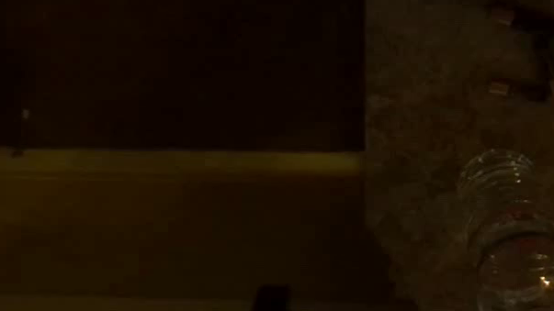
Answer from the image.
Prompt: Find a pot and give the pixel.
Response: I don't see any pot in this image.

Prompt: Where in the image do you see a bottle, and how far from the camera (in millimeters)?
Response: column 520, row 253, 388 millimetres

